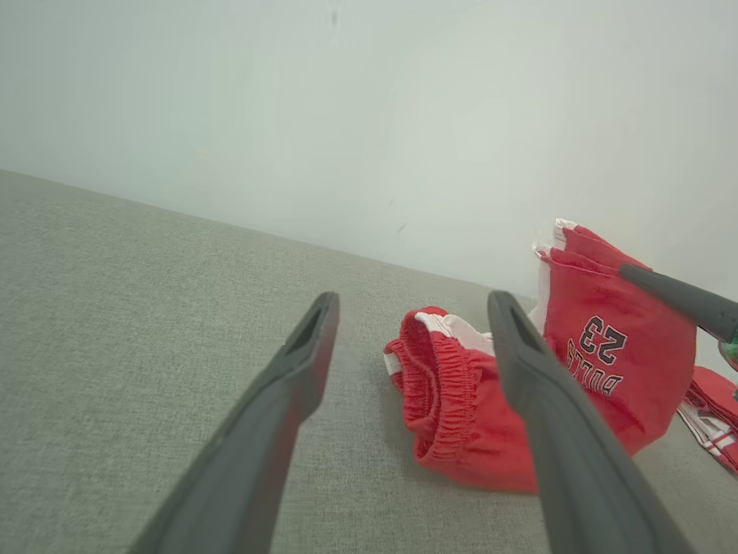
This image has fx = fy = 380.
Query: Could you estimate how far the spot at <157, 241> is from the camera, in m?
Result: I'd say 0.343 m.
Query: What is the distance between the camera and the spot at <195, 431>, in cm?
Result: 20.0 cm, roughly.
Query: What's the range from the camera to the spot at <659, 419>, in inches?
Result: Looks like 9.5 in.
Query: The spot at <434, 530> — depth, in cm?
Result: That's 19.2 cm.
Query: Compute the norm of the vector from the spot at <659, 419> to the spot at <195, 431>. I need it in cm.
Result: Straight line: 31.0 cm.
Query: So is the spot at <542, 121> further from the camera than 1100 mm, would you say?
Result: no
